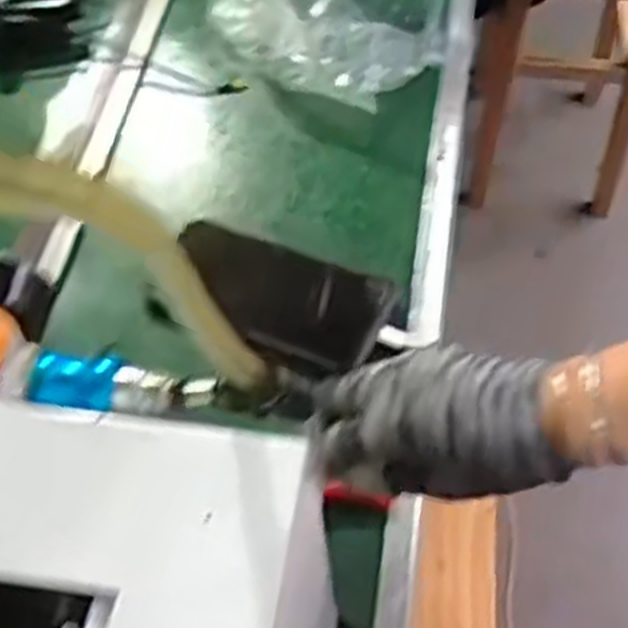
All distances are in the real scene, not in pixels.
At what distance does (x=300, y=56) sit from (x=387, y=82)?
7.7 cm

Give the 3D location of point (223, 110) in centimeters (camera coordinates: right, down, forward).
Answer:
(-7.3, -16.5, 75.6)

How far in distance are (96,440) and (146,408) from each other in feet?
0.21

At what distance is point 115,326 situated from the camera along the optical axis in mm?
661

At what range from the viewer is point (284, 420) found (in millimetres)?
386

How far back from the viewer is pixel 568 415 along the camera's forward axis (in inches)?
17.39

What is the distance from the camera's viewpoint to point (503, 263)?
1.67m

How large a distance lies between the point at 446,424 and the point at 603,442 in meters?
0.07

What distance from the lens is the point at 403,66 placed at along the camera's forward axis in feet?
2.48

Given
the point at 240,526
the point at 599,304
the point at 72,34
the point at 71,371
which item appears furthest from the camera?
the point at 599,304

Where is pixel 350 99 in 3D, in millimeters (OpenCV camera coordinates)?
(29, -173, 743)

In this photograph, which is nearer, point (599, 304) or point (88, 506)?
point (88, 506)

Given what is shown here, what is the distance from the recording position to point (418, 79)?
0.76m

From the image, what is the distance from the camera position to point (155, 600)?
0.28 meters

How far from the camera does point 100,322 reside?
66.4cm

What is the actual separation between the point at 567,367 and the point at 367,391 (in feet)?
0.33

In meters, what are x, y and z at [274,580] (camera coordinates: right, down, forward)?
(-0.011, 0.078, 0.279)

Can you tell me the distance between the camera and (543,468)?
451 millimetres

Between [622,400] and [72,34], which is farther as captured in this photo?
[72,34]

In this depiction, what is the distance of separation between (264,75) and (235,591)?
589mm

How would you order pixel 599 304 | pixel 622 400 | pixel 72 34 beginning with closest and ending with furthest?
pixel 622 400 → pixel 72 34 → pixel 599 304

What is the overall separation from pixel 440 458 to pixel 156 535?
0.19m
